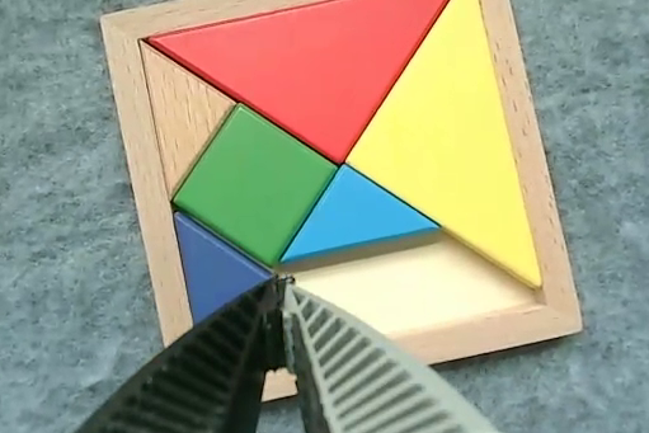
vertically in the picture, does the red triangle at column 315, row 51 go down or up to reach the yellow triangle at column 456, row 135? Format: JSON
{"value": "down"}
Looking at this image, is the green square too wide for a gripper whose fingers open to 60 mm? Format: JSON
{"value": false}
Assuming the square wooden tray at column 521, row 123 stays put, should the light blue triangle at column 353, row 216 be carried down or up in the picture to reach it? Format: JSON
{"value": "up"}
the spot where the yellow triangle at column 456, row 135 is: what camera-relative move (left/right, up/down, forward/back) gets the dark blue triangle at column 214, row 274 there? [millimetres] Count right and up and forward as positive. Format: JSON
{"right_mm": 71, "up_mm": 41, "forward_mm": 1}
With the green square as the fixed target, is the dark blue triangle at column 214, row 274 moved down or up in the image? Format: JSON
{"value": "up"}
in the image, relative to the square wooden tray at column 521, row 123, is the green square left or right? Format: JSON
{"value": "left"}
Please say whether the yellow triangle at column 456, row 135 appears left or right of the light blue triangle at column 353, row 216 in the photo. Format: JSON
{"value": "right"}
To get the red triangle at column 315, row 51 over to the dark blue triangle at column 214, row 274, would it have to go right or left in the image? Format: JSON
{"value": "left"}
